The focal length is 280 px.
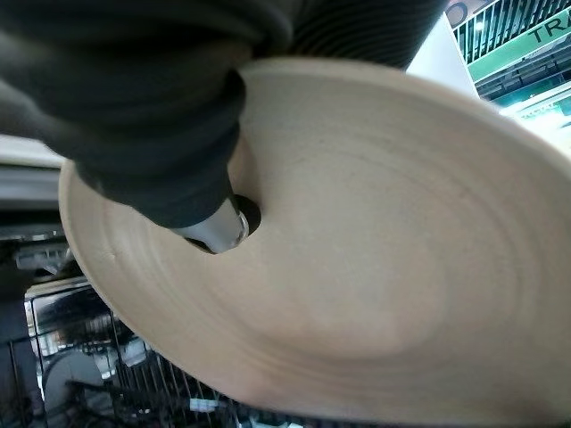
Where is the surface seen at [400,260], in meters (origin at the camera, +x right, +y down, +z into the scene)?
(0.051, 0.013, 0.112)

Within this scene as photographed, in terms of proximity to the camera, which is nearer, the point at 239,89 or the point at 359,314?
the point at 239,89

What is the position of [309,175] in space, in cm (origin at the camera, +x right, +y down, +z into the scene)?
(1.3, -1.9, 10.0)

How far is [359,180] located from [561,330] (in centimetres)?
8.1

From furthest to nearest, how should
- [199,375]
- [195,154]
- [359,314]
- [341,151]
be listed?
[199,375] → [359,314] → [341,151] → [195,154]

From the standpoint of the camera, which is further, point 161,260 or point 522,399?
point 161,260

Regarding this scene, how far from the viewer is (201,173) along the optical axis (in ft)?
0.210

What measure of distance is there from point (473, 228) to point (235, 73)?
0.281 ft

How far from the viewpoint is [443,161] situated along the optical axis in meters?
0.077

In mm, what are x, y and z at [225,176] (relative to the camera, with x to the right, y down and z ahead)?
(-12, -13, 72)

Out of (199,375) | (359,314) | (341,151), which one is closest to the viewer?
(341,151)

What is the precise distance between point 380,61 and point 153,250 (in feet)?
0.423

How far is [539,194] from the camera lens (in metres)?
0.070

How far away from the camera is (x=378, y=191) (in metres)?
0.096

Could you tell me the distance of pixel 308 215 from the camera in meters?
0.114

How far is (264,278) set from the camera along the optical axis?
0.149m

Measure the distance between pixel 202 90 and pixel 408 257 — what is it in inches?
3.75

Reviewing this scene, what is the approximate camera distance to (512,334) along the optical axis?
0.103 m

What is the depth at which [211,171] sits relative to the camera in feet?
0.217

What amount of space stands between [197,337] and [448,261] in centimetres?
15.2

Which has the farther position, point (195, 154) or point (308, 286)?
point (308, 286)

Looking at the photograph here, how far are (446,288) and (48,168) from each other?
207 millimetres

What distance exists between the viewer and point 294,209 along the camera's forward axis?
0.375 feet
